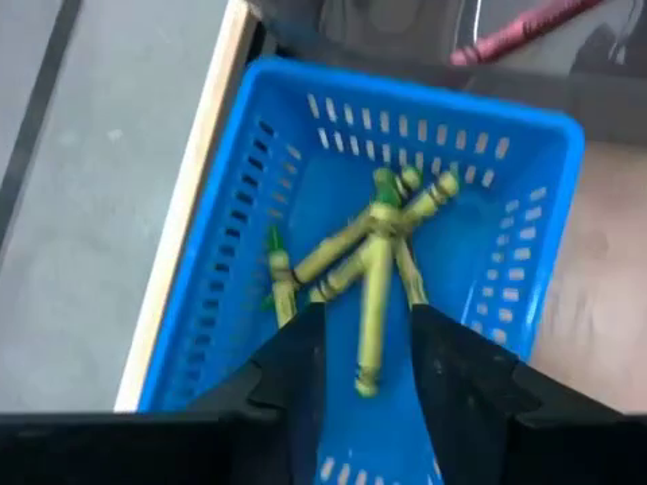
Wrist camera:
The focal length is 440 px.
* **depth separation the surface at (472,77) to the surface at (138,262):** 101.0 centimetres
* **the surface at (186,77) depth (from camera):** 118.5 centimetres
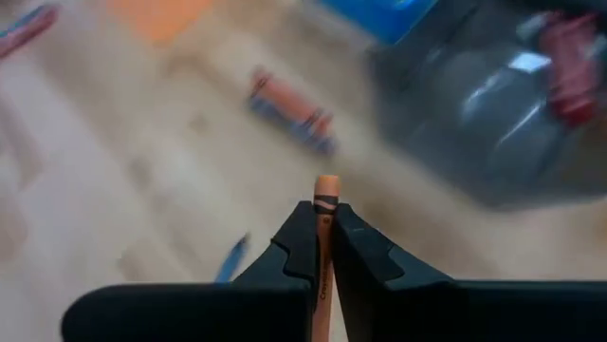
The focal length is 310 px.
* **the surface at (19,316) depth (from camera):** 24.0 centimetres
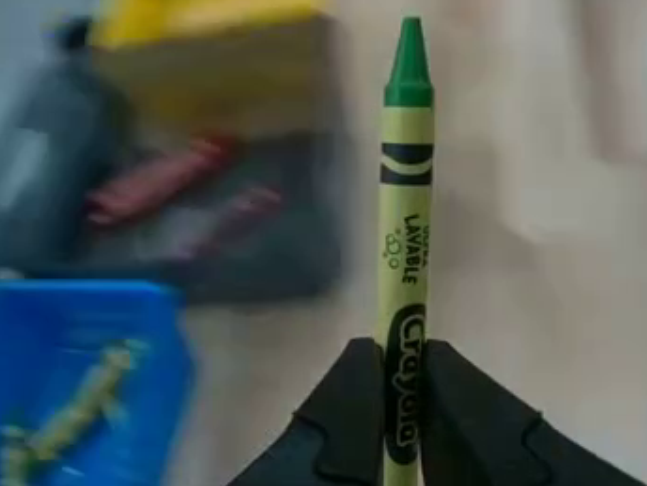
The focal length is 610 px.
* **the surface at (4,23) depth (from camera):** 237.5 centimetres
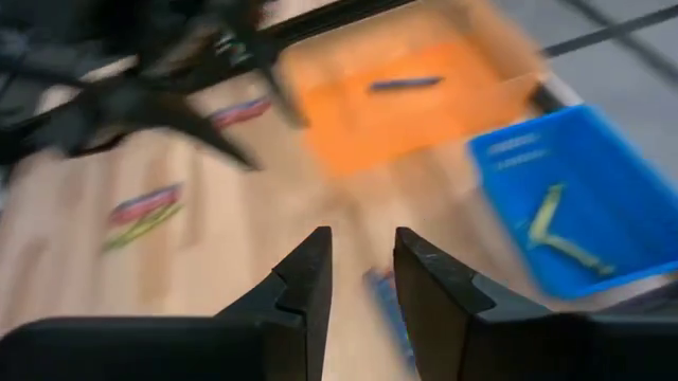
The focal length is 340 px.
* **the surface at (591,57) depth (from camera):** 148.6 centimetres
